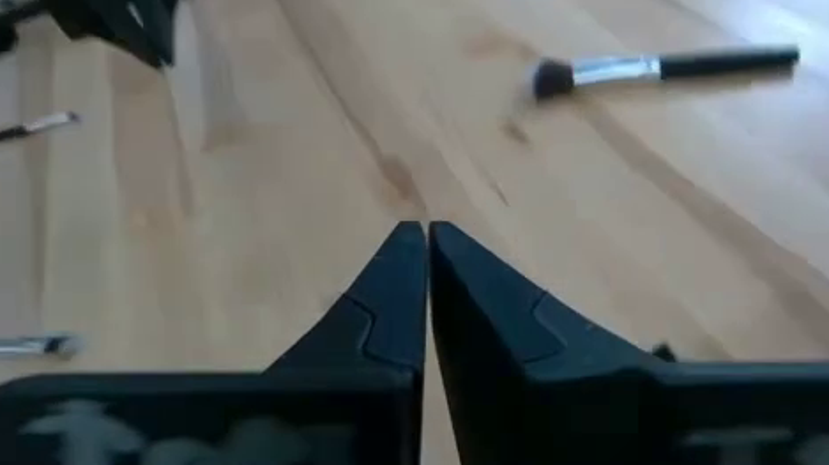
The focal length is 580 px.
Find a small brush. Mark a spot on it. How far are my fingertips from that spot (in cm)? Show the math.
Where the fingertips would meet: at (436, 252), depth ≈ 10.9 cm
Small brush: at (557, 76), depth ≈ 31.6 cm
Forward = object depth - fingertip depth = 31.6 - 10.9 = 20.7 cm
Right of the fingertips ≈ 8.6 cm
Down from the fingertips ≈ -6.1 cm
Straight-line distance = √(forward² + right² + down²) = √(20.7² + 8.6² + (-6.1)²) = 23.2 cm
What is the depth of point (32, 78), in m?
0.446
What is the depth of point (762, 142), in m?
0.273
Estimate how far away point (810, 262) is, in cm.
22.9
